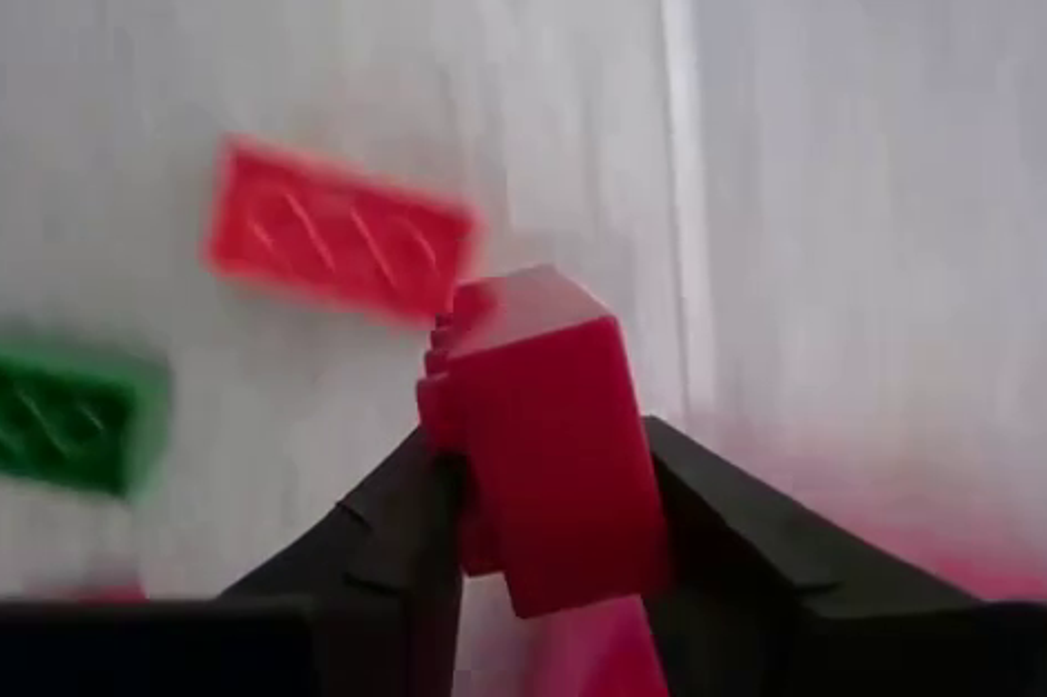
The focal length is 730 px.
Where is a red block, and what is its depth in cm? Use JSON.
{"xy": [324, 233], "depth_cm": 17.7}
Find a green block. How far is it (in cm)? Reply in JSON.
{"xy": [12, 407], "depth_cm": 18.4}
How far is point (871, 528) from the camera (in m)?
0.220
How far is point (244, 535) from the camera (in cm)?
21.4
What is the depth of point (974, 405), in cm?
21.5
